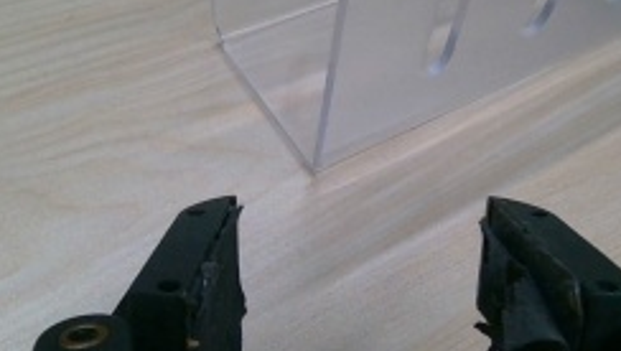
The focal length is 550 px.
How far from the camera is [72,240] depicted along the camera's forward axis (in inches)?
5.93

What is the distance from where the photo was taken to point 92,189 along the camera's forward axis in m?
0.160

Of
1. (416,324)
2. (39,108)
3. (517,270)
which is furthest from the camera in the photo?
(39,108)

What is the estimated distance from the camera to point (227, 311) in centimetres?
9.2

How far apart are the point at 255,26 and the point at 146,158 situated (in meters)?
0.066

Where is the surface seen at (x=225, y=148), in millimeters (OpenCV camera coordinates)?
(-26, -8, 173)

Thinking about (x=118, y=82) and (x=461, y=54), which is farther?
(x=118, y=82)

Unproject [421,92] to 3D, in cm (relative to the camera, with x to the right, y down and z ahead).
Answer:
(3.1, -2.3, 15.5)

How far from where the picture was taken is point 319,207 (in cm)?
16.4

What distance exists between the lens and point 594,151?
7.34 inches

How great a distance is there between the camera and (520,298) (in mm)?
82

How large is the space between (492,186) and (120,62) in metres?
0.129

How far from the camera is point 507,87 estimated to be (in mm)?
198

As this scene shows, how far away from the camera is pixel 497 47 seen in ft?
0.521

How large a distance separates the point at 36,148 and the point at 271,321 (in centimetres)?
8.8

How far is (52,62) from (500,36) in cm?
14.2

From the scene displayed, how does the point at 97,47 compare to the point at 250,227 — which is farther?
the point at 97,47
